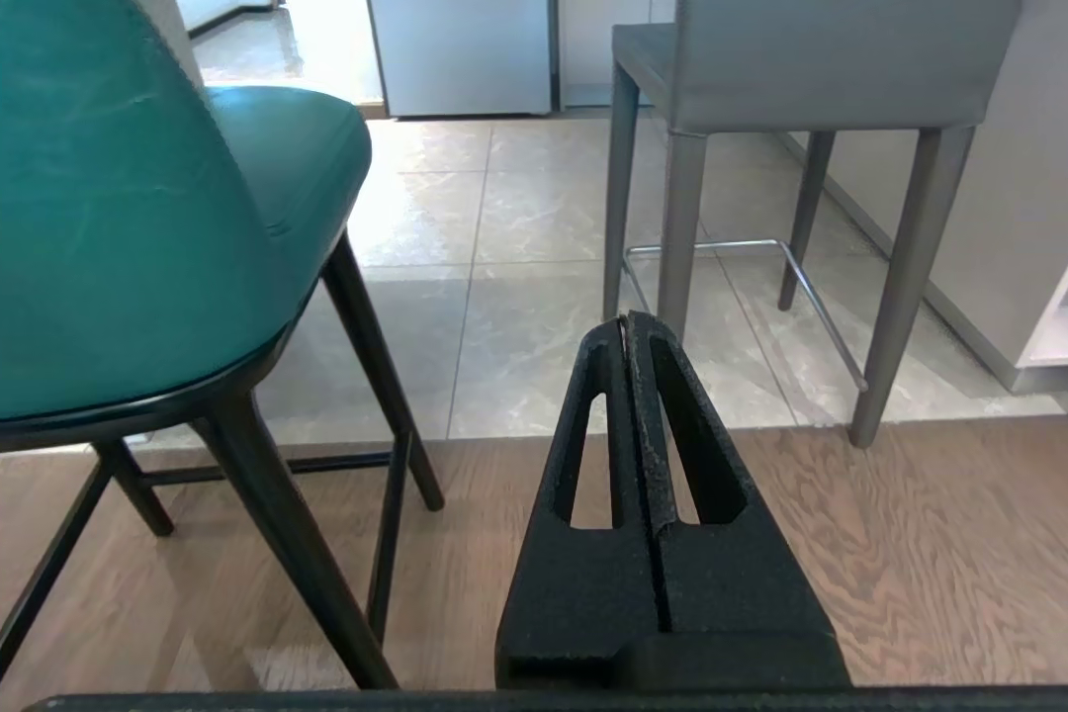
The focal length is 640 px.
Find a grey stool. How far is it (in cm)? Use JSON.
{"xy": [820, 67], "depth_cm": 72.0}
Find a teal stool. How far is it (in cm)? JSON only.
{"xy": [147, 201], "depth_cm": 28.9}
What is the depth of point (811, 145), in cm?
120.8
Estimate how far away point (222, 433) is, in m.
0.430
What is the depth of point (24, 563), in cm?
92.3
